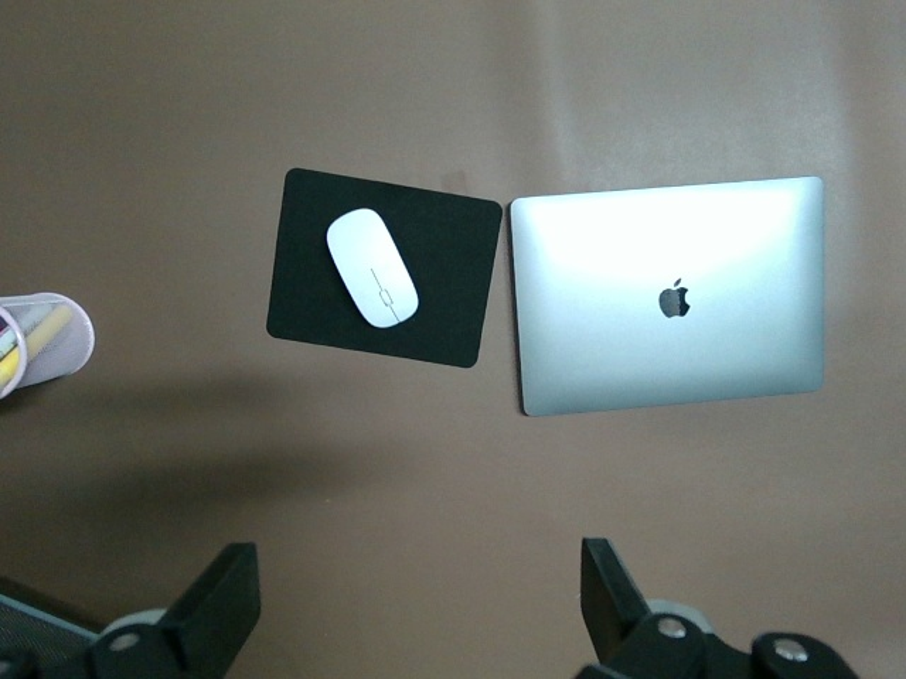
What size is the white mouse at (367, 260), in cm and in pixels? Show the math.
True size ≈ 10.8 cm
Endpoints: (345, 215), (399, 322)
Size in pixels = √((399 − 345)² + (322 − 215)²) = 120 px
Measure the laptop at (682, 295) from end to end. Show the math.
True size ≈ 30.4 cm
Endpoints: (515, 307), (823, 285)
Size in pixels = √((823 − 515)² + (307 − 285)²) = 309 px
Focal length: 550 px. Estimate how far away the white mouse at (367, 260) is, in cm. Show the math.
Distance from the camera = focal length × true size ÷ size in pixels = 550 × 10.8 ÷ 120 = 49.5 cm
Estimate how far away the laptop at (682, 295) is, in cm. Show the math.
Distance from the camera = focal length × true size ÷ size in pixels = 550 × 30.4 ÷ 309 = 54.1 cm
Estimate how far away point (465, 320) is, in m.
0.531
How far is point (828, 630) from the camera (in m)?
0.587
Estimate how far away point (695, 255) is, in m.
0.524
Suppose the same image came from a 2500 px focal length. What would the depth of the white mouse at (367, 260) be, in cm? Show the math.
Distance from the camera = focal length × true size ÷ size in pixels = 2500 × 10.8 ÷ 120 = 225.0 cm
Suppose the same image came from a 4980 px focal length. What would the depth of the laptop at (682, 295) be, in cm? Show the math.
Distance from the camera = focal length × true size ÷ size in pixels = 4980 × 30.4 ÷ 309 = 489.9 cm
